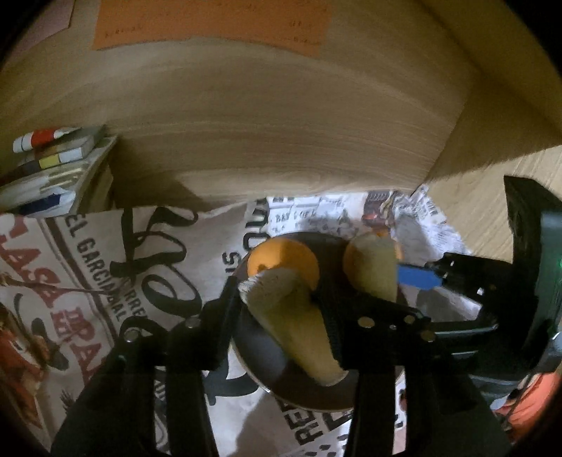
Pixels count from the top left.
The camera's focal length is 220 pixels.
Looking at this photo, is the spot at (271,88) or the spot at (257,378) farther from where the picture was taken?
The spot at (271,88).
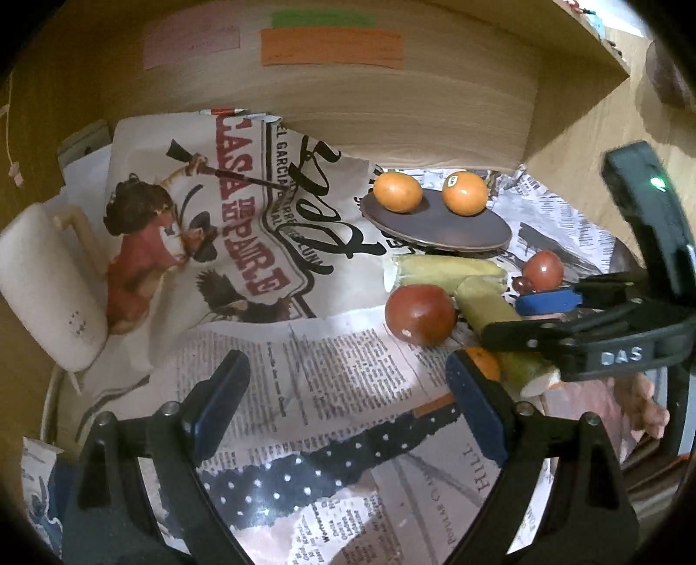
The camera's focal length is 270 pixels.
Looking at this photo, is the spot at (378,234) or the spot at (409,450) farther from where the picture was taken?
The spot at (378,234).
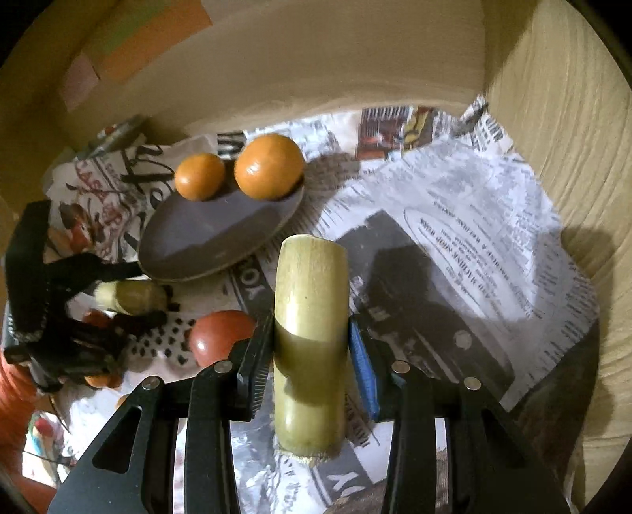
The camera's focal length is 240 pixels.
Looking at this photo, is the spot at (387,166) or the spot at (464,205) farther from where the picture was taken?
The spot at (387,166).
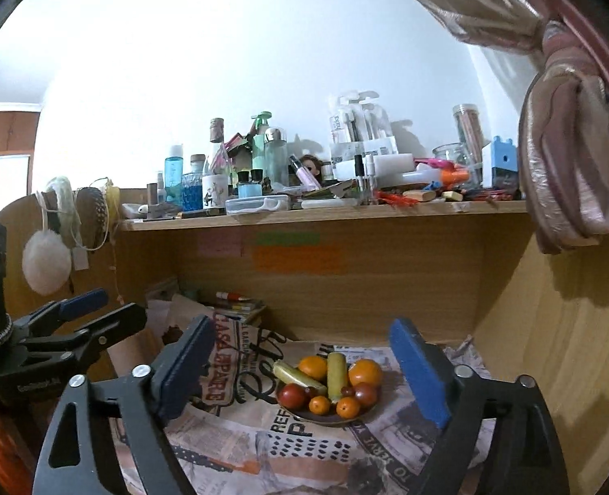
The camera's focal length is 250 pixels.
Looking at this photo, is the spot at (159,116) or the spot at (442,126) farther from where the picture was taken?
The spot at (159,116).
